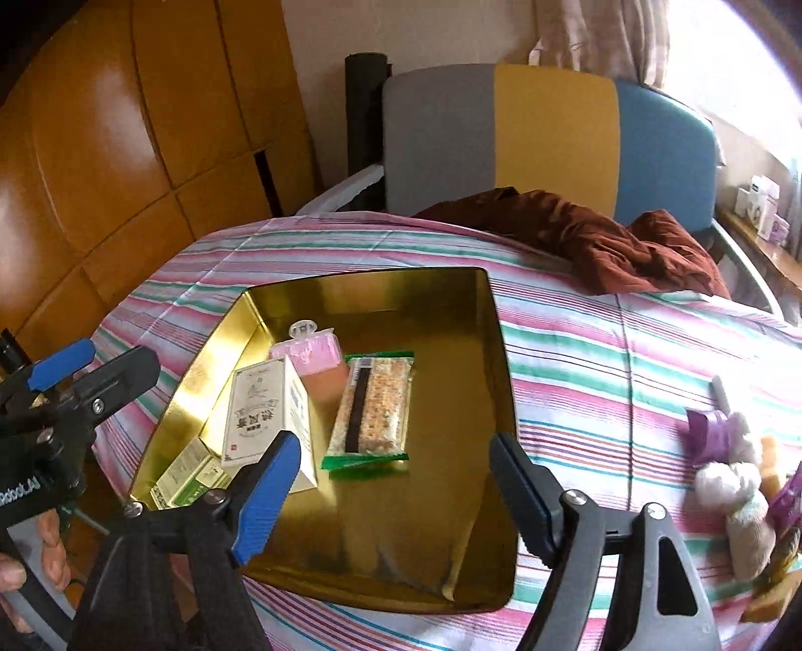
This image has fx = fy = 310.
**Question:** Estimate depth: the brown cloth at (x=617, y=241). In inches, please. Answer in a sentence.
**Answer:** Seen from the camera, the brown cloth at (x=617, y=241) lies at a depth of 11.9 inches.

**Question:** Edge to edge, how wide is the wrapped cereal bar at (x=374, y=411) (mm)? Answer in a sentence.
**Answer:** The true width of the wrapped cereal bar at (x=374, y=411) is 54 millimeters.

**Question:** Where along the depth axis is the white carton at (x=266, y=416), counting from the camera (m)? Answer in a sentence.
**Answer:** The range from the camera to the white carton at (x=266, y=416) is 0.193 meters.

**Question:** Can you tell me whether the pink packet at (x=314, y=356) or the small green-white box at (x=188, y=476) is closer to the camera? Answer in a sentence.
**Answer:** Depth-wise, of the pink packet at (x=314, y=356) and the small green-white box at (x=188, y=476), the nearer is the small green-white box.

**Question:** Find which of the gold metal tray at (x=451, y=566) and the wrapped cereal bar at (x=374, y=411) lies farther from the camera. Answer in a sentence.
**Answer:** In terms of distance to the camera, between the gold metal tray at (x=451, y=566) and the wrapped cereal bar at (x=374, y=411) the larger belongs to the wrapped cereal bar.

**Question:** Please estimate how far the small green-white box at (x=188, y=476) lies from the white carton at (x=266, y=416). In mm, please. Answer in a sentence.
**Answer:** A straight line from the small green-white box at (x=188, y=476) to the white carton at (x=266, y=416) would be 91 millimeters long.

